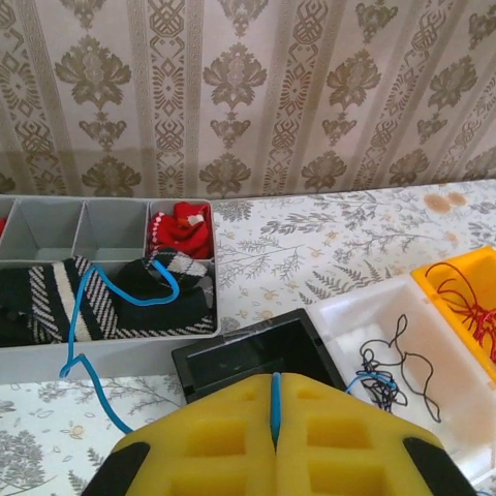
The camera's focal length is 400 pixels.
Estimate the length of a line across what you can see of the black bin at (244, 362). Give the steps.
Actual size ≈ 11.9 cm
Edge pixels: (184, 393), (326, 348)
Size in the image = sqrt((326 - 184)^2 + (393 - 348)^2) = 149 px
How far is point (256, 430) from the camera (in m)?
0.068
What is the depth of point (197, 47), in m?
0.396
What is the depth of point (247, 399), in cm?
8.0
